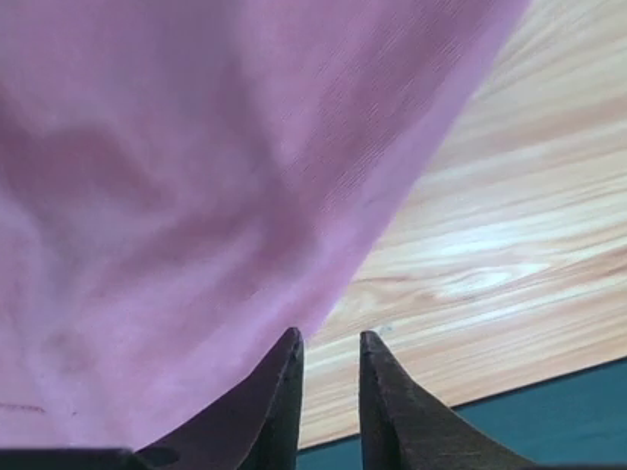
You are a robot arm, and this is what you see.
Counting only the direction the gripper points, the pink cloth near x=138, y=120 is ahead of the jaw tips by 3.1 centimeters.
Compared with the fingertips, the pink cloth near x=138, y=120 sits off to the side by 4.3 centimeters to the left.
